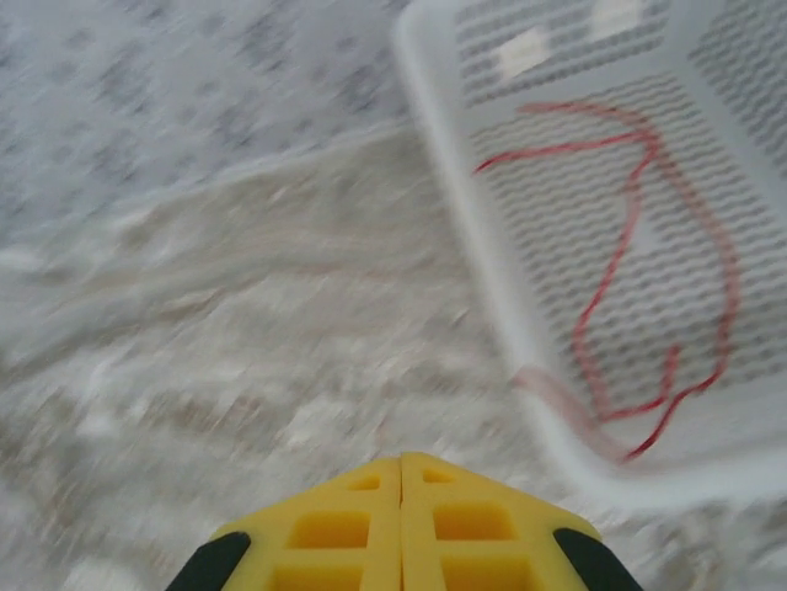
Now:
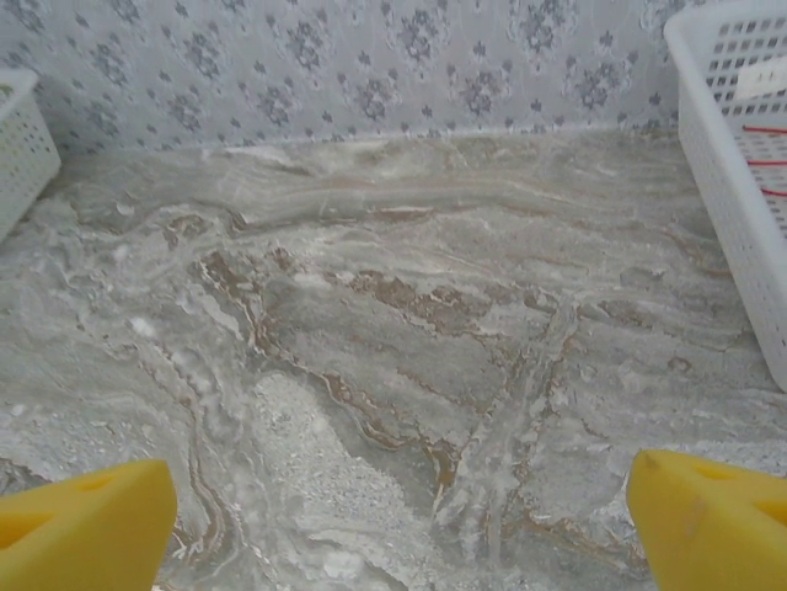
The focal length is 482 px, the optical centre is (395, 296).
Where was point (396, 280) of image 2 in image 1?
[194, 397]
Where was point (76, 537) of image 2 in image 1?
on the gripper
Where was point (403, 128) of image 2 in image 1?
[173, 180]
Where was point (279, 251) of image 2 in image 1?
[60, 393]
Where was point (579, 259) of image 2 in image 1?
[378, 320]
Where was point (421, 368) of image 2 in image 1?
[237, 505]
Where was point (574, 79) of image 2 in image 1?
[329, 92]
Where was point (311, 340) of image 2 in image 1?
[117, 502]
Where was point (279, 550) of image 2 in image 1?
out of view
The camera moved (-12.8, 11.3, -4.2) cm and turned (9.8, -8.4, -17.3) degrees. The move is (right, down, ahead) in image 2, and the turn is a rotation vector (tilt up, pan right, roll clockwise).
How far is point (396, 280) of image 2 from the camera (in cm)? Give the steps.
Match in image 1: (194, 397)
Lens distortion: small
Without the rotation = (194, 397) rotated by (-9.8, 8.4, 17.3) degrees = (233, 423)
Parallax in x = 233 - 396 = -163 px
Pixels from centre = 233 - 395 = -162 px
Depth = (focal length * move right - pixels from centre * move ahead) / parallax = (482 * (-12.8) - (-162) * (-4.2)) / (-163) = (-6169.6 - 680.4) / (-163) = -6850 / (-163) = 42.0 cm
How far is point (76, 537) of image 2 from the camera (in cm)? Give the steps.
Match in image 1: it moves with the camera, so can't triangulate
Depth by eye ≈ 6.8 cm
